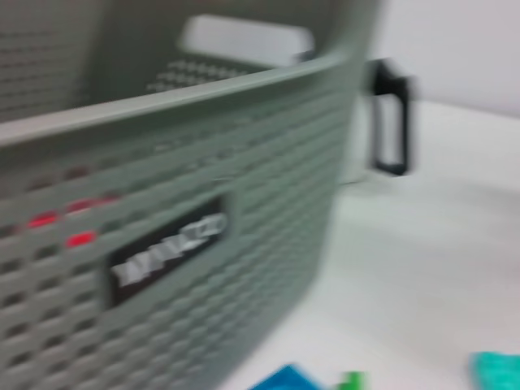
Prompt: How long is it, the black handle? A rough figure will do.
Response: 98 mm

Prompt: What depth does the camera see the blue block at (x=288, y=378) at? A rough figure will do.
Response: 253 mm

